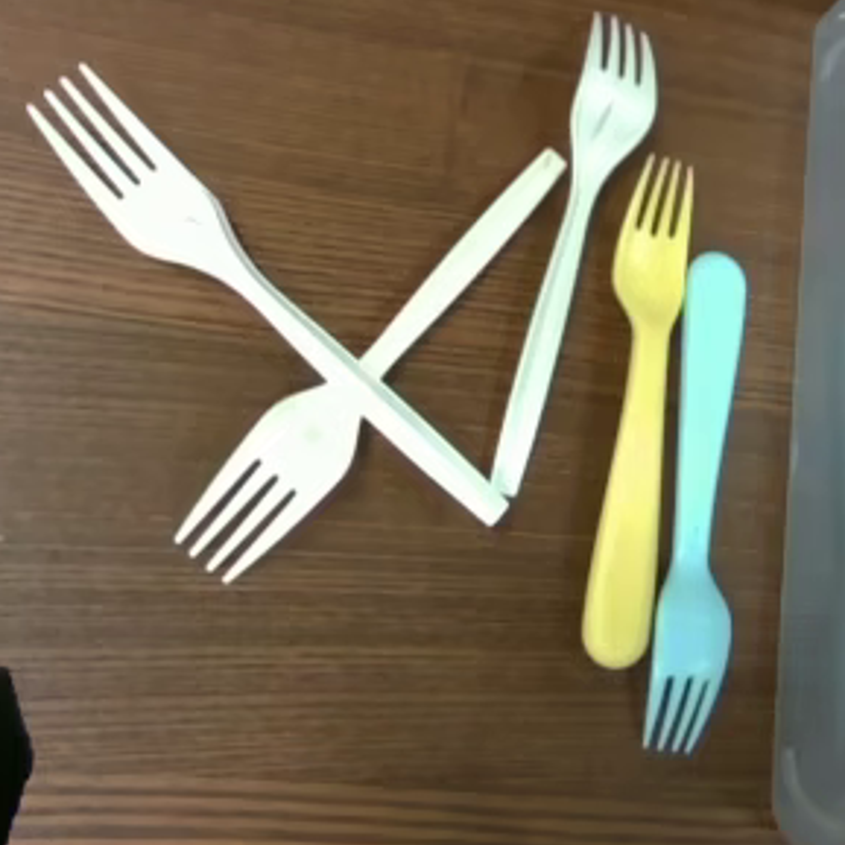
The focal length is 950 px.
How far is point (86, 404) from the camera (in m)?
0.256
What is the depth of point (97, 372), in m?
0.258
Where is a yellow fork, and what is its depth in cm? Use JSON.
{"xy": [656, 232], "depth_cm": 31.2}
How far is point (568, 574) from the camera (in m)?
0.287
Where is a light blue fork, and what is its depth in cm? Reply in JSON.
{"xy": [694, 612], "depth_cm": 28.7}
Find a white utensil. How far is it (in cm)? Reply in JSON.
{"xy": [615, 97], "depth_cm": 30.4}
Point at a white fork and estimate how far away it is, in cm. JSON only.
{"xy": [162, 209], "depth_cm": 26.7}
